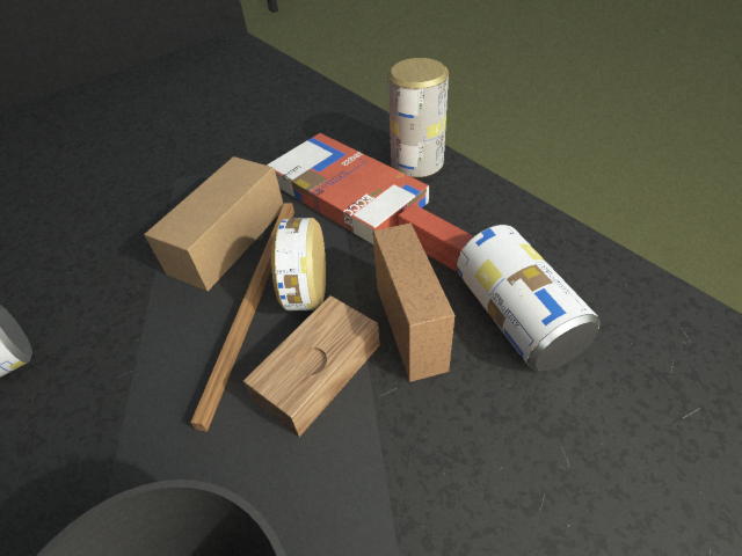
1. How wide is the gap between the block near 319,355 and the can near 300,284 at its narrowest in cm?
0.5 cm.
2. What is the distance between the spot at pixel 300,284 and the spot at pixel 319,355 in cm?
6.2 cm.
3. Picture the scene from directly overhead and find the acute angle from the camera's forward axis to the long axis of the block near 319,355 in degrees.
42 degrees.
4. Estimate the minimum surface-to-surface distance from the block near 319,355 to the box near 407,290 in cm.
1.5 cm.
